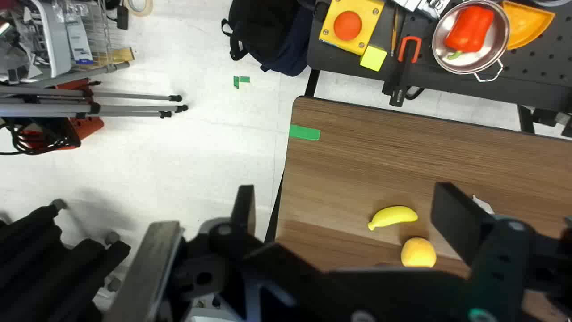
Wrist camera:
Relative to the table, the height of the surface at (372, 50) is 1.7cm.
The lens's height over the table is 61.6cm.
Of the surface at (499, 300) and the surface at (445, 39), the surface at (445, 39) is lower.
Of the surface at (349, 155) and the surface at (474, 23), the surface at (349, 155) is lower.
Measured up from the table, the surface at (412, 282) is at 54.4cm.
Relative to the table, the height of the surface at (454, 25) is 1.9cm.
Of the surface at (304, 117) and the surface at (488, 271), the surface at (488, 271) is higher.
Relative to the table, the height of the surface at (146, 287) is 56.3cm.
